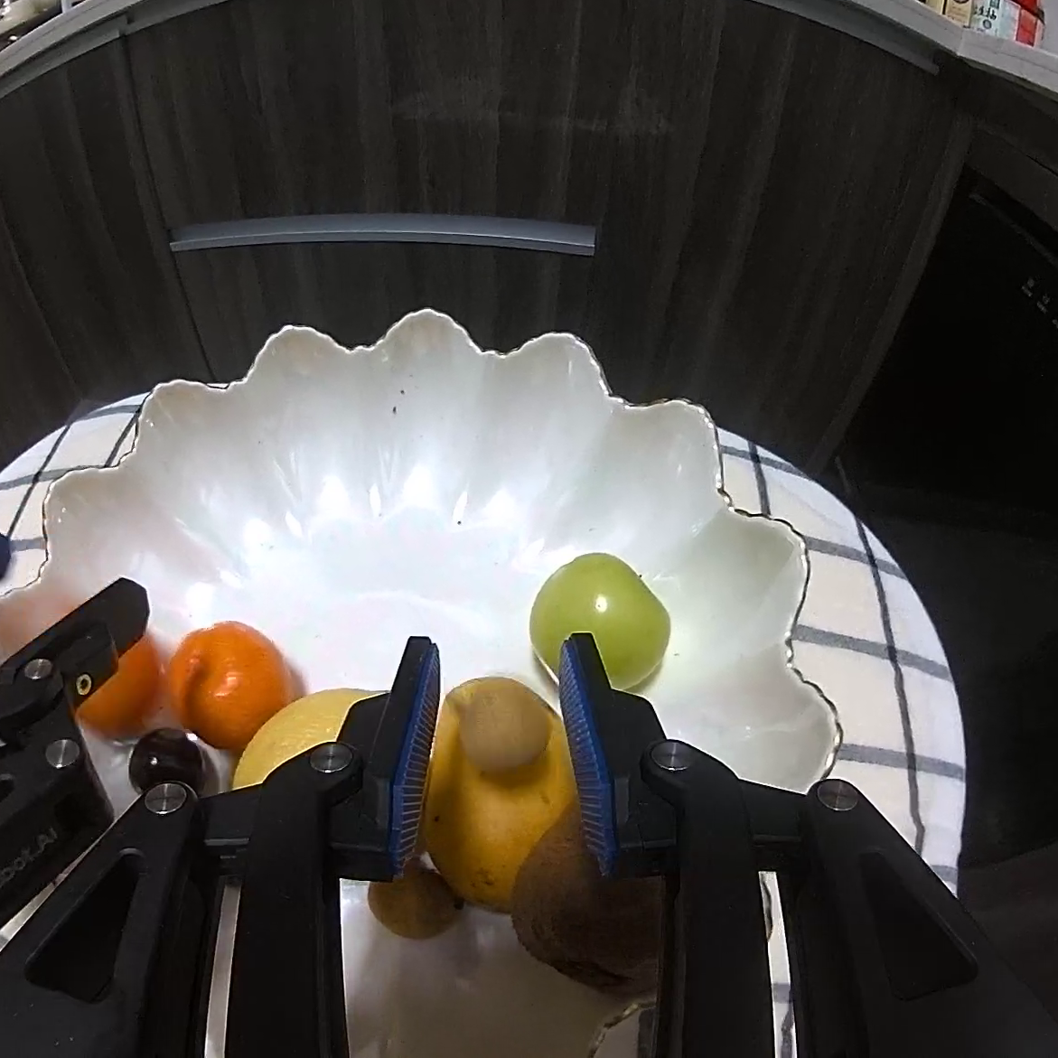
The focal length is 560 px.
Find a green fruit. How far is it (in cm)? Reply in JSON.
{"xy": [596, 594], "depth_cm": 17.1}
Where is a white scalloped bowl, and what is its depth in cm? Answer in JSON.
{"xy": [341, 500], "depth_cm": 24.6}
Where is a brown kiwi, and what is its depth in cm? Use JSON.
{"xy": [591, 925], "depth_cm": 8.9}
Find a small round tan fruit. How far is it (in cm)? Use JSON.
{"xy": [416, 904], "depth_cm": 13.2}
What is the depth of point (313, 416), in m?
0.240
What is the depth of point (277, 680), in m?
0.172
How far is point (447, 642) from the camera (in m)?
0.213
